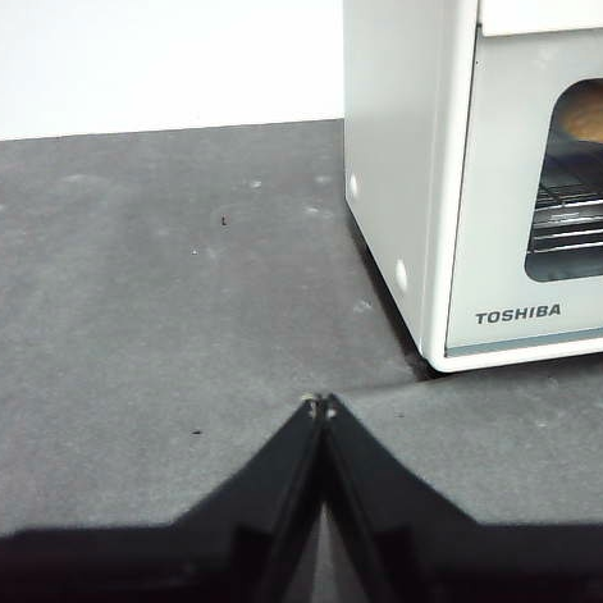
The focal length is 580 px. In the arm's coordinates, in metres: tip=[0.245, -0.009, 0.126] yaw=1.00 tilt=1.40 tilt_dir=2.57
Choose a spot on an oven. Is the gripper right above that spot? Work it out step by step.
Oven: pixel (533, 136)
Going straight down, the gripper lands: below the picture
Gap right in the picture: about 0.078 m
Gap up in the picture: about 0.123 m
Picture right, in the arm's axes = (cos(yaw), sin(yaw)) = (cos(1.00), sin(1.00)) = (0.540, 0.841)
Picture up, in the arm's axes = (-sin(yaw), cos(yaw)) = (-0.841, 0.540)
Move = gap right * picture right + gap up * picture up = 0.078 * (0.540, 0.841) + 0.123 * (-0.841, 0.540) = (-0.061, 0.132) m
Goal = tip + move = (0.245, -0.009) + (-0.061, 0.132) = (0.184, 0.123) m
Distance to move = sqrt((-0.061)^2 + 0.132^2) = 0.145 m
Lined up (within 0.02 m)? 0.145 >= 0.02, so no
